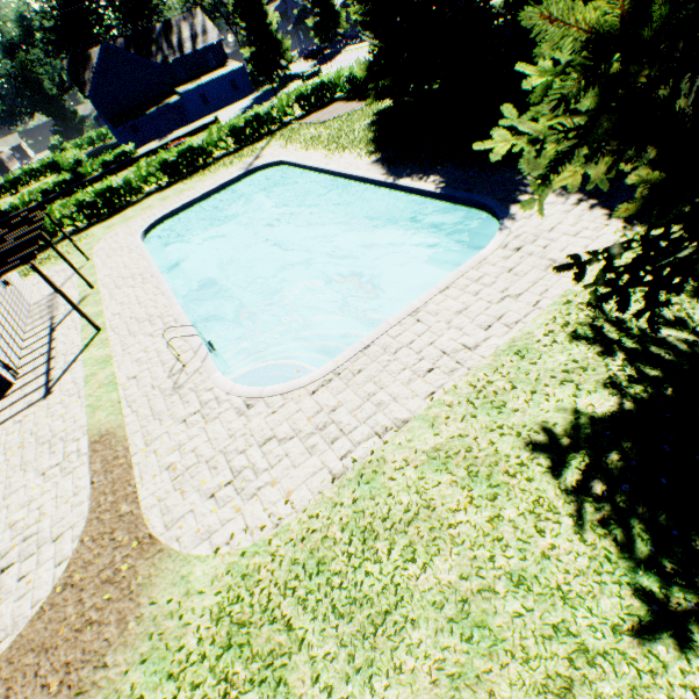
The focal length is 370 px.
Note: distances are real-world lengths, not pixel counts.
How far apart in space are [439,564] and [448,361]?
386cm

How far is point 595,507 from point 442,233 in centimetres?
1183

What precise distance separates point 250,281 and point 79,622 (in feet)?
48.7

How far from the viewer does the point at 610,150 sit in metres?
5.80

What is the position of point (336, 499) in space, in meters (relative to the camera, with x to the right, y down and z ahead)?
(-0.22, 2.60, 6.46)

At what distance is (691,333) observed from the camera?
6503mm

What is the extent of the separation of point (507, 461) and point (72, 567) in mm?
8271

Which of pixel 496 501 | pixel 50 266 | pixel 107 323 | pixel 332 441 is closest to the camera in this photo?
pixel 496 501

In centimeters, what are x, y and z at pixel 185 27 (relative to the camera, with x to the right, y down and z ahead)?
(-2416, -4754, 5495)

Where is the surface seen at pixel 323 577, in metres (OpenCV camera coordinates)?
(-0.39, 3.45, 5.65)

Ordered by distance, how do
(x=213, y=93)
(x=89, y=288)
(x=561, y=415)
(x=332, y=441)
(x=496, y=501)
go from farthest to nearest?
(x=213, y=93), (x=89, y=288), (x=332, y=441), (x=561, y=415), (x=496, y=501)

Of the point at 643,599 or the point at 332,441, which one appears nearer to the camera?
the point at 643,599

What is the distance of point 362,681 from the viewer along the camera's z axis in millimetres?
4670

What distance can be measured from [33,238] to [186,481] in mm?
13011

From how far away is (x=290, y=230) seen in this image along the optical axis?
2229 cm

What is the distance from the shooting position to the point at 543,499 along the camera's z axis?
538 centimetres

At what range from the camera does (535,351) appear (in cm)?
730

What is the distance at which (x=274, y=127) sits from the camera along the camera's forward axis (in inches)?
1230

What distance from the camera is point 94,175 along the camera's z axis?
39066 millimetres

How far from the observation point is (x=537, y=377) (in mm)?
6827

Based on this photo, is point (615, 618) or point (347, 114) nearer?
point (615, 618)

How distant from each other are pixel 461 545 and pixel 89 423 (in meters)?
10.0

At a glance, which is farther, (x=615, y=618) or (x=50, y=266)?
(x=50, y=266)
